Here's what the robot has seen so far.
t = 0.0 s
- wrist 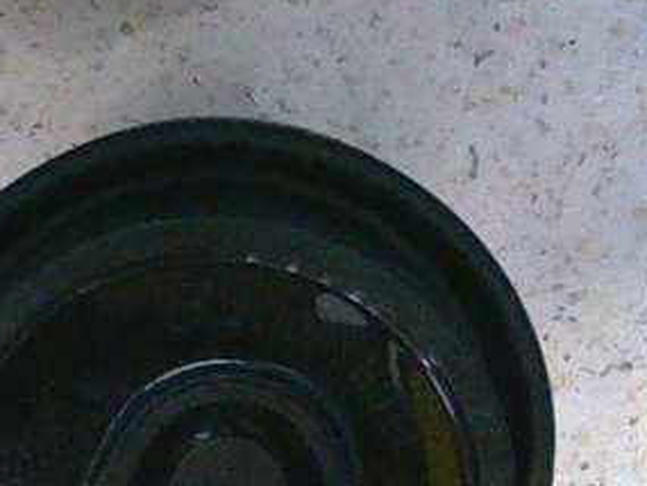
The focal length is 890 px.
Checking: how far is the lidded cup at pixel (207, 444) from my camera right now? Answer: approximately 3.9in
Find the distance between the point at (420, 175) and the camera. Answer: approximately 8.7in
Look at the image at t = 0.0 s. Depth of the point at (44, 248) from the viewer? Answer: approximately 3.9in
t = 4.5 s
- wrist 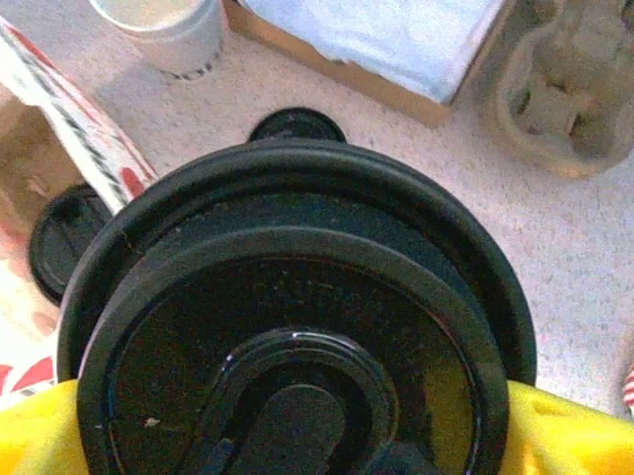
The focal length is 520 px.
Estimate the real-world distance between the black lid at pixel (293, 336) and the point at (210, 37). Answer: approximately 14.2in
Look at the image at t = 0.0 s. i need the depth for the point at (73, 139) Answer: approximately 8.2in
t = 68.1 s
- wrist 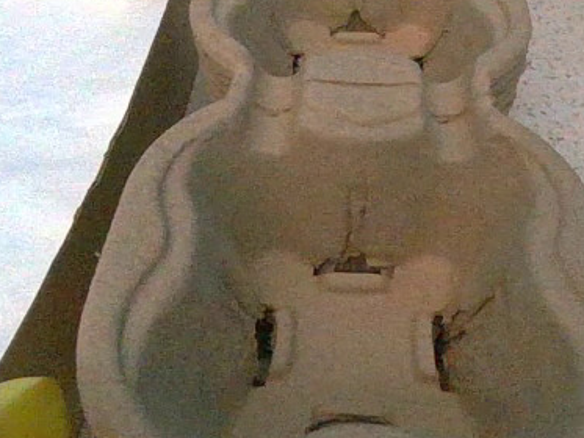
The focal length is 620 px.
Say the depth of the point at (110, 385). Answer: approximately 4.2in
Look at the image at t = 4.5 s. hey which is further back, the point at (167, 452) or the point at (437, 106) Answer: the point at (437, 106)
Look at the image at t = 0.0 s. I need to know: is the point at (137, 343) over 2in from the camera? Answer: yep
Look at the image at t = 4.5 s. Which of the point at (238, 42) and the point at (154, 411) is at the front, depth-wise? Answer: the point at (154, 411)
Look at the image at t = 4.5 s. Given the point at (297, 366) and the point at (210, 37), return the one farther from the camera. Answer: the point at (210, 37)
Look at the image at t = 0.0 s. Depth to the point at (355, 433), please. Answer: approximately 4.0in
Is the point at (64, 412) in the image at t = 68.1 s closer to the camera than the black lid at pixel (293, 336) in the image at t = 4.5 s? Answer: nope
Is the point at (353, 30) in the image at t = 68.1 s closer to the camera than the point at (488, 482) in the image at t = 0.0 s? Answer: nope
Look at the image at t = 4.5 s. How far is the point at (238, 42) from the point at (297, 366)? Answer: approximately 17.1in
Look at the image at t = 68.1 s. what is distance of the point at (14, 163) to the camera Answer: approximately 7.6in
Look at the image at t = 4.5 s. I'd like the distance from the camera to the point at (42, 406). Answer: approximately 3.2in
